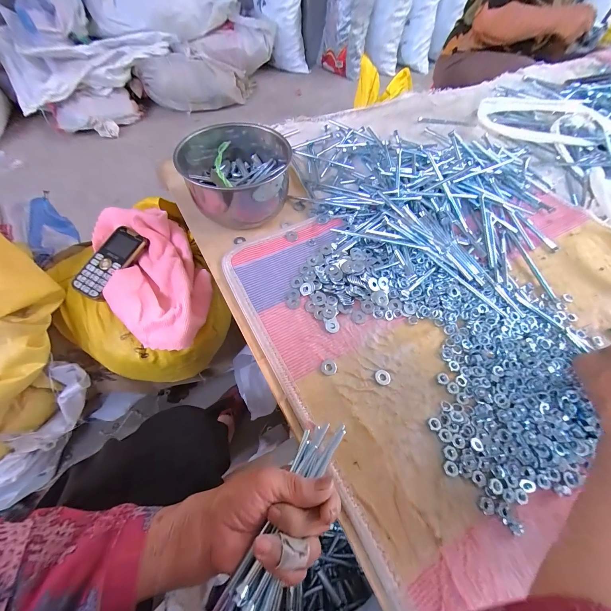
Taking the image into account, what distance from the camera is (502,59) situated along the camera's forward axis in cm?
117.7

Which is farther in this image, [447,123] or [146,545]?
[447,123]

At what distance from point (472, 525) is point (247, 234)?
1.445 feet

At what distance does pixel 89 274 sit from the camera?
41.1cm

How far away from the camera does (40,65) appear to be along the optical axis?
3.955 ft

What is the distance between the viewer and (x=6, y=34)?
102.2cm

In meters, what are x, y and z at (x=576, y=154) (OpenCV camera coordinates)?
(0.607, -0.338, 0.592)

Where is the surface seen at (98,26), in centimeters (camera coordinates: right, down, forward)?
(-86.6, -116.7, 110.5)

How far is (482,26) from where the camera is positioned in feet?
3.669

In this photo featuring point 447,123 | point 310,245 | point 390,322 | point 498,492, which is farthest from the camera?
point 447,123

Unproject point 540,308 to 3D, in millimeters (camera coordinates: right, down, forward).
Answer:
(337, 4, 379)

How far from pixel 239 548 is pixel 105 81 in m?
1.789

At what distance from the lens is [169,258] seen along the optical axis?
0.432 metres

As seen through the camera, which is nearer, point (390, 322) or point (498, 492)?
point (498, 492)

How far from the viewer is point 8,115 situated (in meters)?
1.158

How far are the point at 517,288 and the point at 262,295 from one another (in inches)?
14.71

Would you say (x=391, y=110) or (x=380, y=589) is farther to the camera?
(x=391, y=110)

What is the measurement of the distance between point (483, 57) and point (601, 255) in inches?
51.21

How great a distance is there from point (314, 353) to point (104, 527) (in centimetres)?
25.2

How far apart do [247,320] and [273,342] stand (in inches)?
1.86

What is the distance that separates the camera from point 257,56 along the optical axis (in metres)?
1.897

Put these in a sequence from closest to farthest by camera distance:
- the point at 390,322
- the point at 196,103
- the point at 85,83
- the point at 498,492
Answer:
the point at 498,492 → the point at 390,322 → the point at 85,83 → the point at 196,103

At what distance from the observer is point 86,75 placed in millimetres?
1163
